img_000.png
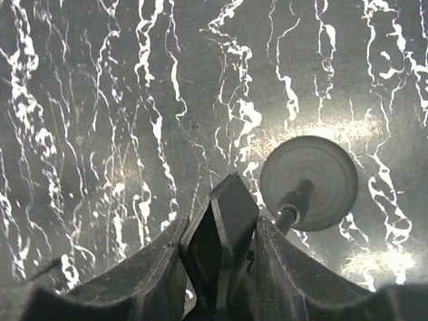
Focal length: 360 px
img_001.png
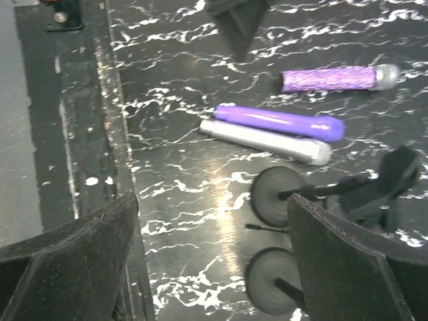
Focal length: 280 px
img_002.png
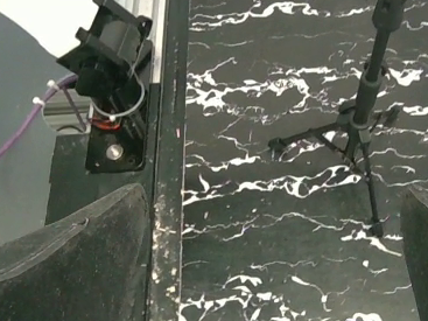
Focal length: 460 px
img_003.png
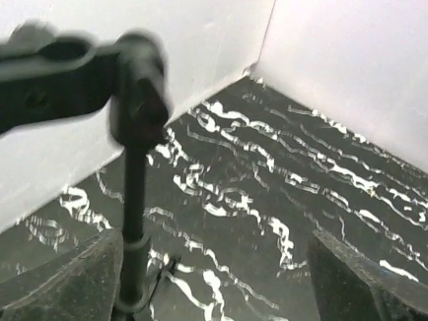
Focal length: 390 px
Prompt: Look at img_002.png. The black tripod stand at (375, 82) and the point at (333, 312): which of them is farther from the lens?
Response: The point at (333, 312), I'd say.

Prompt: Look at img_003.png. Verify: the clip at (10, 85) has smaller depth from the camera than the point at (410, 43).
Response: Yes

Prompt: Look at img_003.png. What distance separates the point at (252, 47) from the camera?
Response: About 64.8 centimeters from the camera.

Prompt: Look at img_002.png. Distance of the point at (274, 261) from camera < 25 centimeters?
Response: No

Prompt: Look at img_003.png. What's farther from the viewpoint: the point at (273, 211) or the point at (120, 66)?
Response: The point at (273, 211).

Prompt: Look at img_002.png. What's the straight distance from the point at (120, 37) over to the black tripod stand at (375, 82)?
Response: About 26.5 centimeters, straight-line.

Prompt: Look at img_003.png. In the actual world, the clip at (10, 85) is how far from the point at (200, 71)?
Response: ~45.5 centimeters

